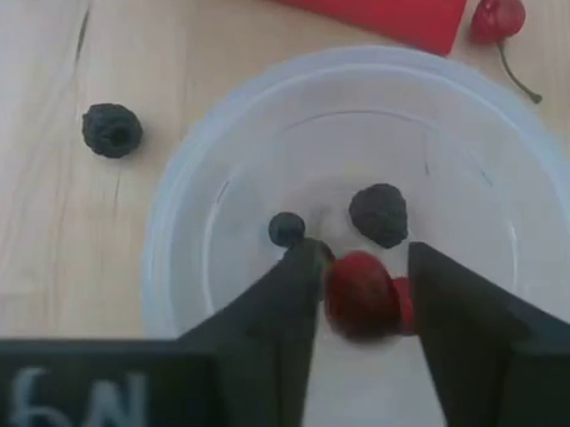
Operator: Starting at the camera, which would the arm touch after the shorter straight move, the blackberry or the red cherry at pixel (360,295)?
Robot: the red cherry
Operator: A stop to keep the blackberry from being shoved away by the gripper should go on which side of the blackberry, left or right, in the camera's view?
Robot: left
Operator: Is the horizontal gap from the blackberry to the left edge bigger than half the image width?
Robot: no
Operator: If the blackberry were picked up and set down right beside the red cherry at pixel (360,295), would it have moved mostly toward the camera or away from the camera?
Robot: toward the camera
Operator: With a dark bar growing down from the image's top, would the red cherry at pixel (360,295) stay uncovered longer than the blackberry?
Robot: yes
